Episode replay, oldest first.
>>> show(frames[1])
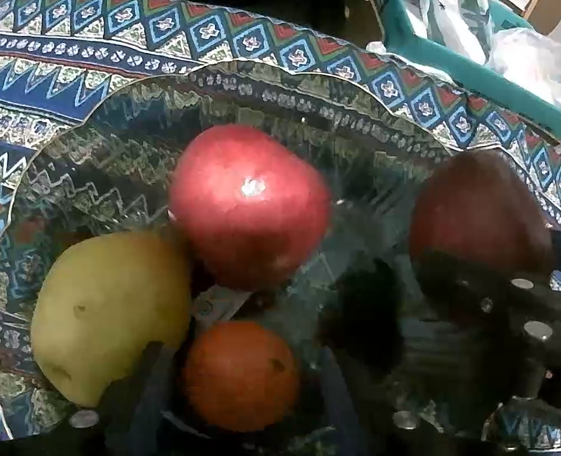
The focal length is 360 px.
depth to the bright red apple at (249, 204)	5.2 inches
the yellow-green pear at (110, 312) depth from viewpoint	4.2 inches
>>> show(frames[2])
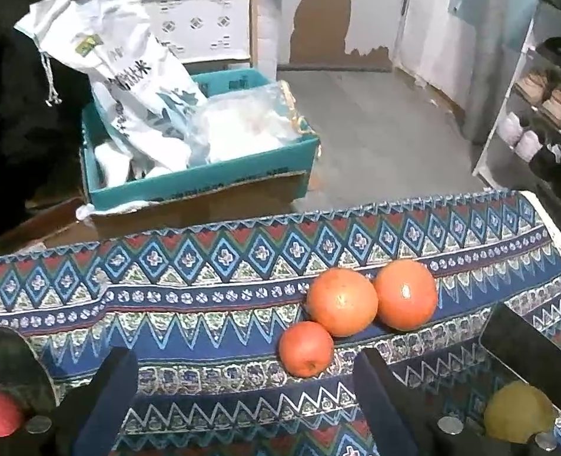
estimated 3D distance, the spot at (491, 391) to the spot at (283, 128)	17.8 inches
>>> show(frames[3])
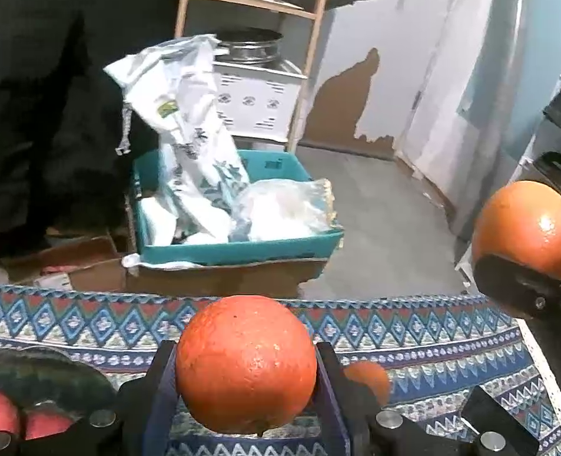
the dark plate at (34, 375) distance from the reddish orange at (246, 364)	13.0 inches
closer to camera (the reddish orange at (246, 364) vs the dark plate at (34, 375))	the reddish orange
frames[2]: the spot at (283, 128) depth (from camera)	21.4 inches
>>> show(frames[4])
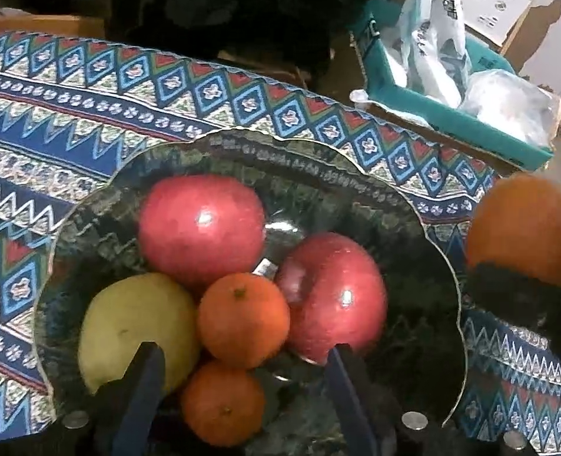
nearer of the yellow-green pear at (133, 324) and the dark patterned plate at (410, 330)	the yellow-green pear
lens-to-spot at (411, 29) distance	17.5 inches
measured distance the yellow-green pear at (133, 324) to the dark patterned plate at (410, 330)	6.7 inches
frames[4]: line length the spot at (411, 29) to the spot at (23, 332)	22.3 inches
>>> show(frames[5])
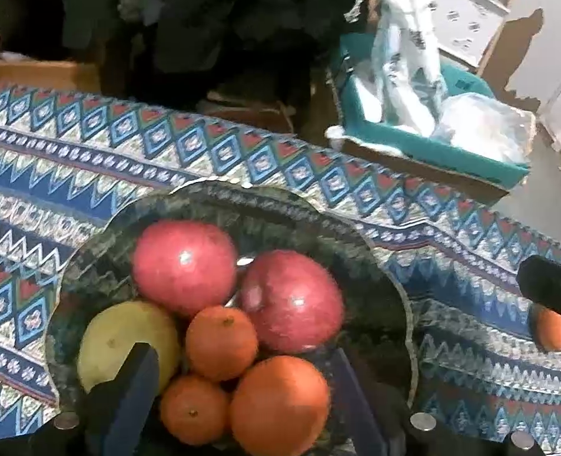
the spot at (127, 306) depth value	8.0 inches
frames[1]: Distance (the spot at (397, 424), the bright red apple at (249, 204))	3.5 inches
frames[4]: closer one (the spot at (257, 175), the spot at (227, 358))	the spot at (227, 358)
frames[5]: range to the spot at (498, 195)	22.7 inches
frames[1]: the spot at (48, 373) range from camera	4.0 inches
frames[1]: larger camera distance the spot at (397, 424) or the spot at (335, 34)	the spot at (335, 34)
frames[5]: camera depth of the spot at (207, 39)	18.6 inches
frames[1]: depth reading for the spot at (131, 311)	4.4 inches
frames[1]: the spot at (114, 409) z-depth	2.8 inches
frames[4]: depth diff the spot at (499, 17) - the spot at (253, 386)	15.2 inches
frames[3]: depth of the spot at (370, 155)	76.9 inches
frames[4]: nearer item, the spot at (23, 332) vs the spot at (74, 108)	the spot at (23, 332)
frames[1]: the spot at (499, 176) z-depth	4.6 inches
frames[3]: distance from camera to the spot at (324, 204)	23.7 inches
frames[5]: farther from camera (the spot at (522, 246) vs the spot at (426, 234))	the spot at (522, 246)
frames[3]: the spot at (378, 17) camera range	57.0 inches
